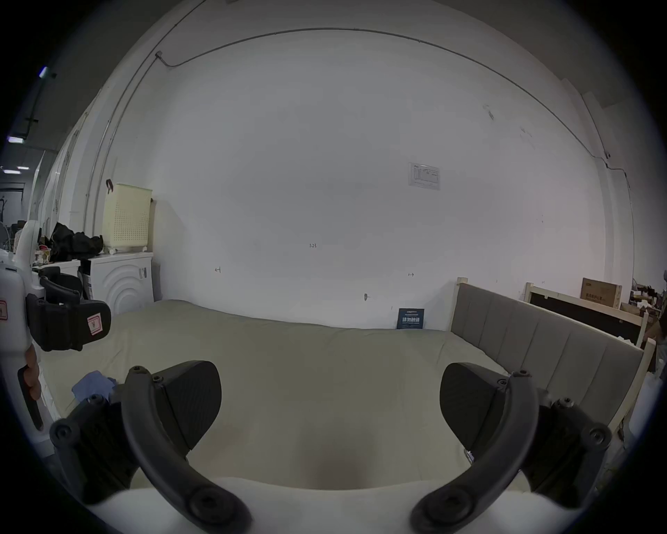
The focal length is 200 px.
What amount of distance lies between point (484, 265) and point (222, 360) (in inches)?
63.91

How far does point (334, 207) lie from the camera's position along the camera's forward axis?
1.12 metres

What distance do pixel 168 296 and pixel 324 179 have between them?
4.807 feet

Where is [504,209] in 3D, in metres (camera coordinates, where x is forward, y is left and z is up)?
(1.100, -1.310, 0.441)

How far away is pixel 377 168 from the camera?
109.7cm

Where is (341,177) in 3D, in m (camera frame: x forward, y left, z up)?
(1.105, -0.045, 0.538)

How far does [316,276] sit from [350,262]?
21.7 cm

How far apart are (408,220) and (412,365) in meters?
0.81

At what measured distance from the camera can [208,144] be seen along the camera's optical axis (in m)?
1.08

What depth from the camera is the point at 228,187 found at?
3.660 feet

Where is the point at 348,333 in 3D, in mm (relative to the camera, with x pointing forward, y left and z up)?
(1032, -83, -361)

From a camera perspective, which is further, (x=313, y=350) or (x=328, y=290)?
(x=328, y=290)

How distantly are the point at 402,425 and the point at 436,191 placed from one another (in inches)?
49.19

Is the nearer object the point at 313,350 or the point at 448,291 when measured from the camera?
the point at 313,350

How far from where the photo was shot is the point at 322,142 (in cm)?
108.1

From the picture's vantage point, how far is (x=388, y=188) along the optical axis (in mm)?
1109

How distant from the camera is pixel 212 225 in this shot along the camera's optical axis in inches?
45.02

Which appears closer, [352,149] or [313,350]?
[313,350]

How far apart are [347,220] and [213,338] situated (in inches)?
37.29

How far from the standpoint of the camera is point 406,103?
40.75 inches

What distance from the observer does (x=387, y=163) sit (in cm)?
109.3
